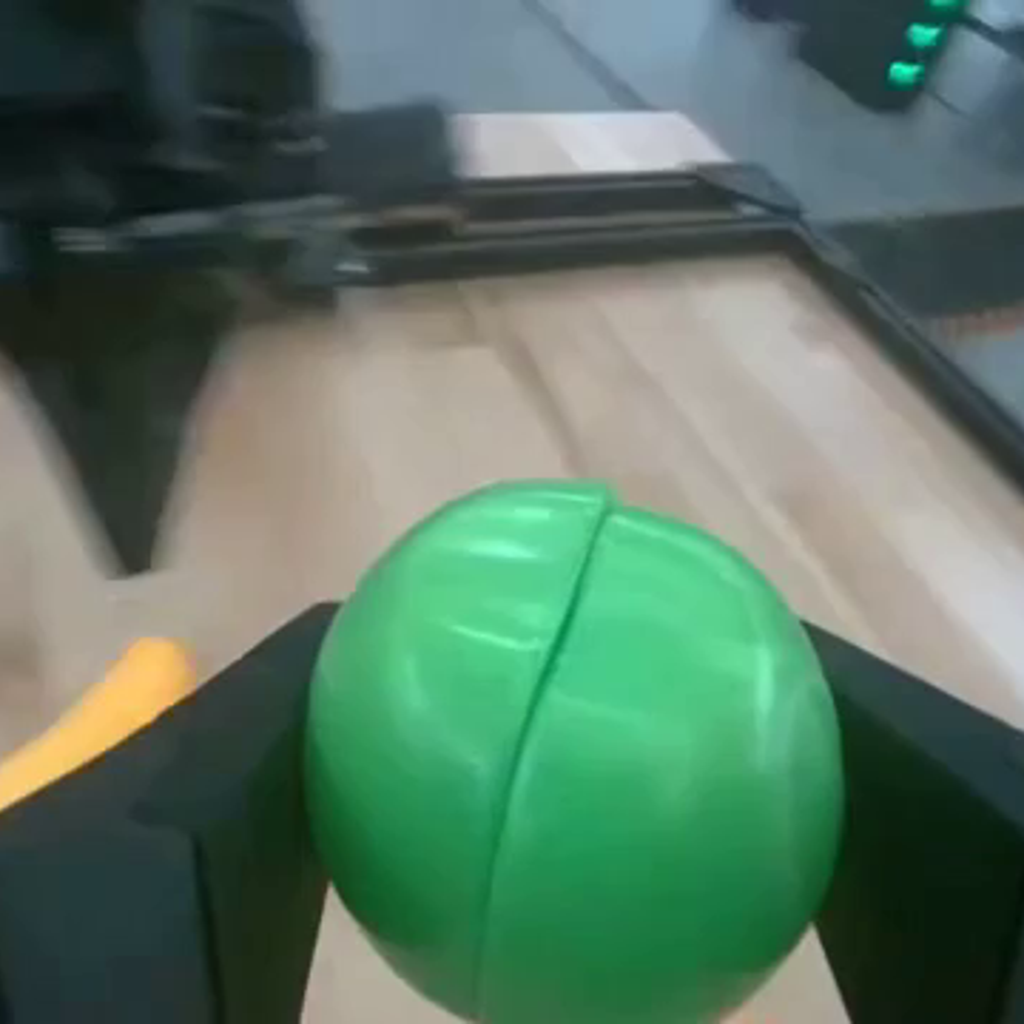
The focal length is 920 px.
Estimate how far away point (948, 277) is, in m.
2.445
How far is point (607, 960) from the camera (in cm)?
6.7
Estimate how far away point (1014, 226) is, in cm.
272.0
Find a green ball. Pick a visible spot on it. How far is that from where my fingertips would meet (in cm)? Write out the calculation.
Where the fingertips would meet: at (555, 662), depth ≈ 10.9 cm
Green ball: at (573, 758), depth ≈ 6.8 cm
Forward = object depth - fingertip depth = 6.8 - 10.9 = -4.1 cm
Right of the fingertips ≈ -0.3 cm
Down from the fingertips ≈ 0.0 cm
Straight-line distance = √(forward² + right² + down²) = √((-4.1)² + (-0.3)² + 0.0²) = 4.1 cm
